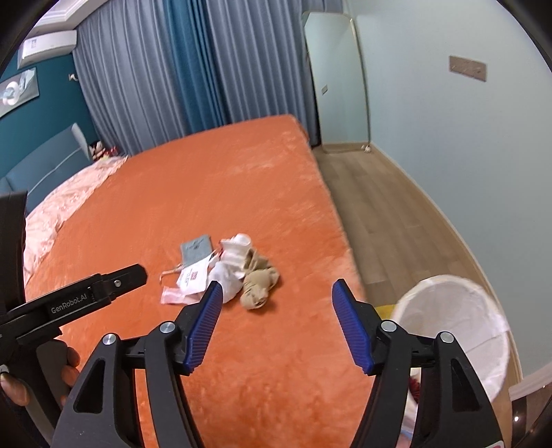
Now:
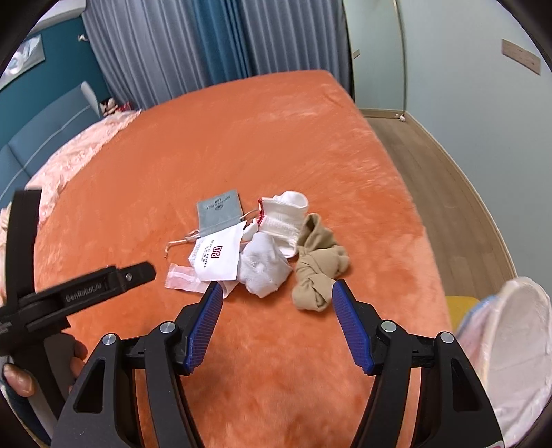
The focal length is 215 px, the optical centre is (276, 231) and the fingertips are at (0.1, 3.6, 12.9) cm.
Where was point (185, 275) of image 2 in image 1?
[174, 293]
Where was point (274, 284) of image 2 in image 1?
[229, 293]
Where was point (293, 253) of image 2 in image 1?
[243, 275]
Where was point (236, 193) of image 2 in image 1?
[208, 237]
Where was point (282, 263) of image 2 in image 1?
[235, 281]
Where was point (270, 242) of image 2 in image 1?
[226, 267]
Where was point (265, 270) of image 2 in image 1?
[223, 284]
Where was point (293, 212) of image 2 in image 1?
[243, 248]
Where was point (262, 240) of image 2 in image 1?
[220, 266]
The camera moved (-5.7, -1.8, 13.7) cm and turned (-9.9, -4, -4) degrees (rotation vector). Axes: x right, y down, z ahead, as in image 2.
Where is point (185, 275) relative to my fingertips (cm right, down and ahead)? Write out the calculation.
In image 1: (174, 293)
Lens distortion: too large to triangulate
Estimated depth ≈ 26.8 cm
Right of the camera ≈ -12.3 cm
Down from the camera ≈ 6.0 cm
From the fingertips = (right, down, depth) - fingertips = (-12.3, 6.0, 26.8) - (0.1, 3.6, 12.9) = (-12.4, 2.4, 13.9) cm
Between the fingers? no
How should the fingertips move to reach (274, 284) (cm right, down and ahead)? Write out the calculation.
In image 1: (229, 293)
Lens distortion: too large to triangulate
Estimated depth ≈ 21.8 cm
Right of the camera = (x - centre x) × depth / focal length = (274 - 276) × 21.8 / 215 = -0.2 cm
Down from the camera = (y - centre y) × depth / focal length = (284 - 231) × 21.8 / 215 = 5.4 cm
From the fingertips = (right, down, depth) - fingertips = (-0.2, 5.4, 21.8) - (0.1, 3.6, 12.9) = (-0.3, 1.8, 8.9) cm
Between the fingers? no
